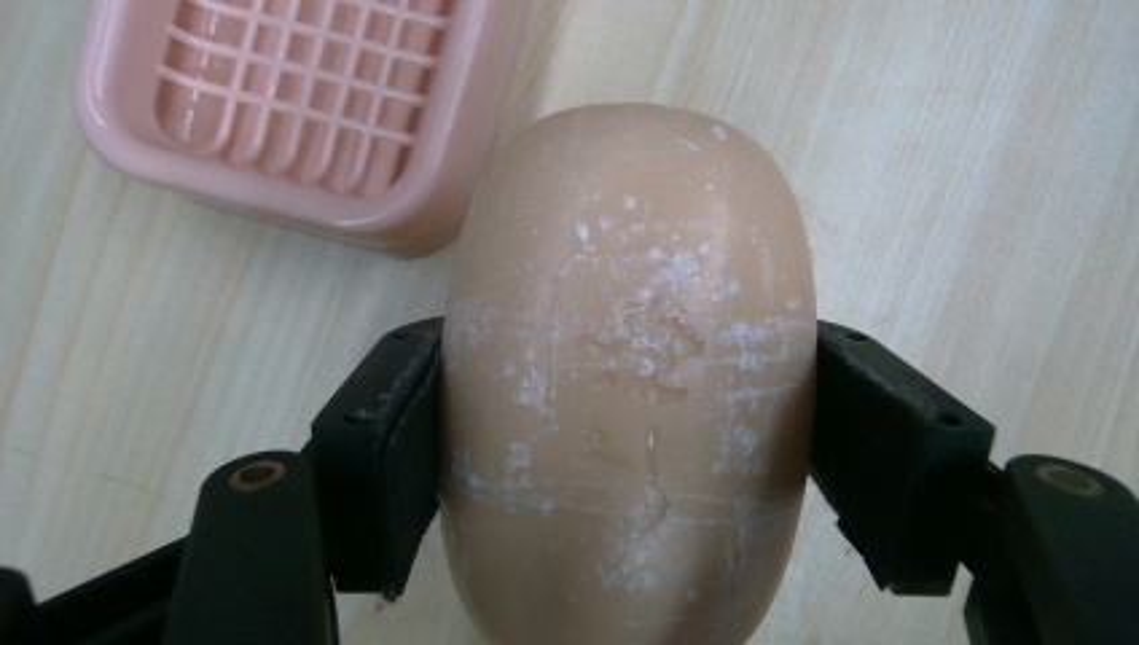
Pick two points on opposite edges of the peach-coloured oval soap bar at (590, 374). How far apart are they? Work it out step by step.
Real size ≈ 5.1 cm
Edge pixels: (446, 372), (811, 379)
Size in the image = √((811 - 446)² + (379 - 372)²) = 365 px
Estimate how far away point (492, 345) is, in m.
0.077
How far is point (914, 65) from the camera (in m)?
0.153
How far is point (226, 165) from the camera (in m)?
0.126
